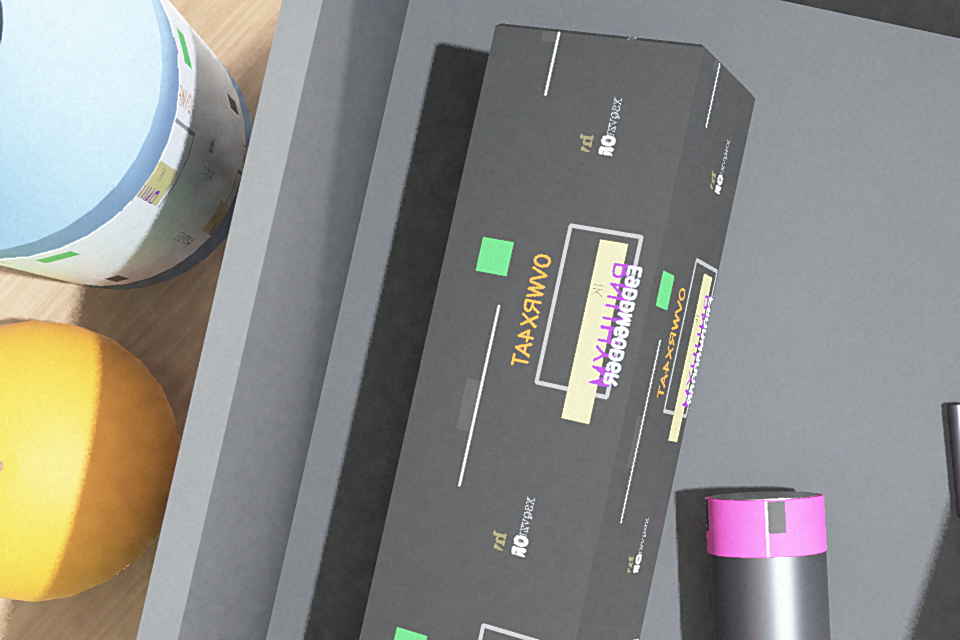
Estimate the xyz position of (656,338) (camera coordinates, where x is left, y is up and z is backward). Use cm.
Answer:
(-3.6, -0.4, -31.2)

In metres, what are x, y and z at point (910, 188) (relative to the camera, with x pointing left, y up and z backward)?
(-0.100, 0.031, -0.359)

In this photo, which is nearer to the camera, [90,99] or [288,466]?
[90,99]

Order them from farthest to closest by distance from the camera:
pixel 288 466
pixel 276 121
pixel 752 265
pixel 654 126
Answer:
pixel 752 265 → pixel 288 466 → pixel 654 126 → pixel 276 121

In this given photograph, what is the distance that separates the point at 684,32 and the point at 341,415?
0.393ft

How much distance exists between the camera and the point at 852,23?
36.1cm

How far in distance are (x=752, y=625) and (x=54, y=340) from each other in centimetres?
15.9

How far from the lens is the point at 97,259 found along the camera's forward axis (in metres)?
0.302

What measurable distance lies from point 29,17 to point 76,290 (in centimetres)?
13.1

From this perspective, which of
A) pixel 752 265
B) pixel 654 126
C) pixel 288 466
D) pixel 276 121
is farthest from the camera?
pixel 752 265

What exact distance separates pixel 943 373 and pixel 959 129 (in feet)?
0.187

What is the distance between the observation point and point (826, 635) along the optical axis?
0.335 meters

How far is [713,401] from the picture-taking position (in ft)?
1.174

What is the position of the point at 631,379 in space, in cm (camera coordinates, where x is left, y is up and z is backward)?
(-3.0, -1.2, -30.3)

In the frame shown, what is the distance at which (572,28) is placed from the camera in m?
0.362

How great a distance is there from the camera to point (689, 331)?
32.9 cm

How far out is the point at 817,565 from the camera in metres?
0.334

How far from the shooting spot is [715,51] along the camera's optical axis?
1.186 feet

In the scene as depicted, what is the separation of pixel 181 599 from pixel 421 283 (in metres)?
0.134

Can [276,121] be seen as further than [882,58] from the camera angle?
No

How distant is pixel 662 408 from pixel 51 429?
12.4 centimetres

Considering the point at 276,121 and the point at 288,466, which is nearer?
the point at 276,121

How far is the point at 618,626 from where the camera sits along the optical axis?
1.058 feet
